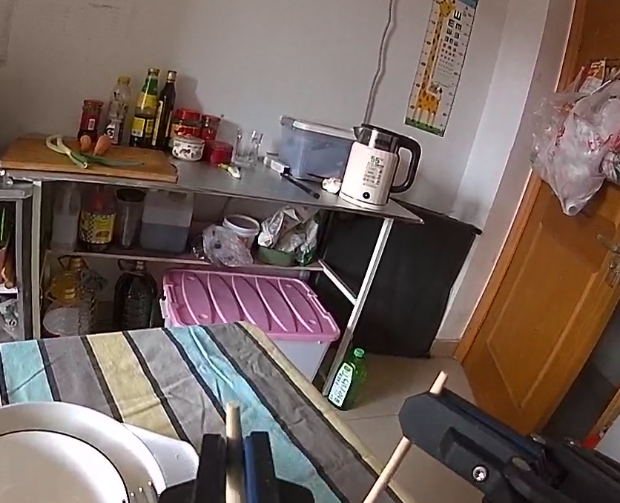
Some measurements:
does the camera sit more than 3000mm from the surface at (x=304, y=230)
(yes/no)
no
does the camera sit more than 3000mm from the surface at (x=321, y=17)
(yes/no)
no
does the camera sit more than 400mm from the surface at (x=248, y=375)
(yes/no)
yes
